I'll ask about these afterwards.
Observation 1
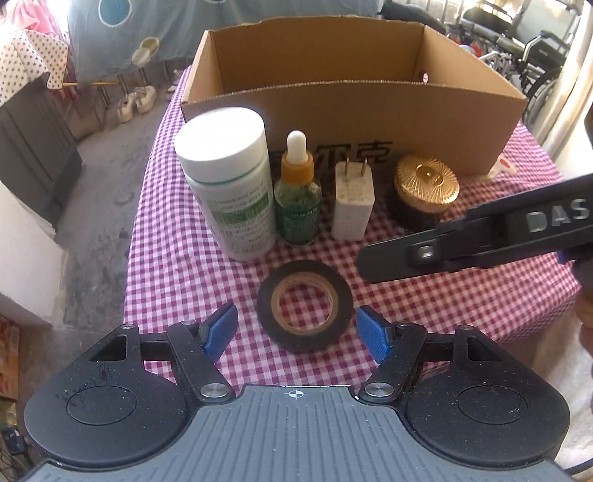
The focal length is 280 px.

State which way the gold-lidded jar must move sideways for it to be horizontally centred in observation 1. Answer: left
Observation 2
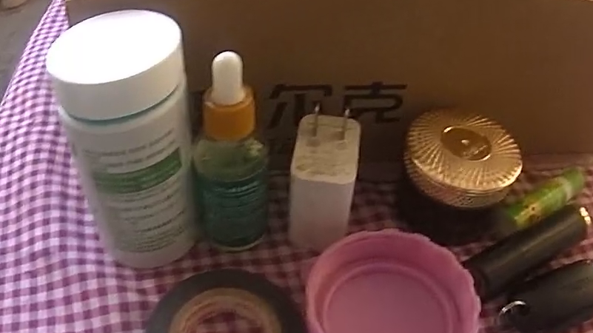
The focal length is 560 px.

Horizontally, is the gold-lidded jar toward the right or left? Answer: right
